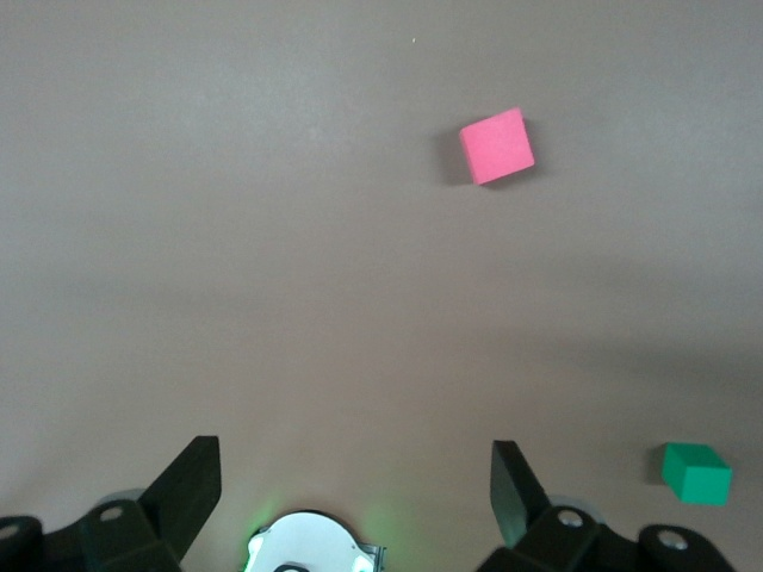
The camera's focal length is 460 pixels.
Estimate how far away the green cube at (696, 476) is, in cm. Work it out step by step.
Physical span: about 7.0 cm
Edge pixels: (694, 503), (699, 445)
Span in pixels = sqrt((699 - 694)^2 + (503 - 445)^2) = 58 px
Depth = focal length * physical span / span in pixels = 460 * 7.0 / 58 = 55.5 cm
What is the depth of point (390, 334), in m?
0.595
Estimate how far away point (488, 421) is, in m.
0.607
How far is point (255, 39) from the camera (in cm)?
52.7
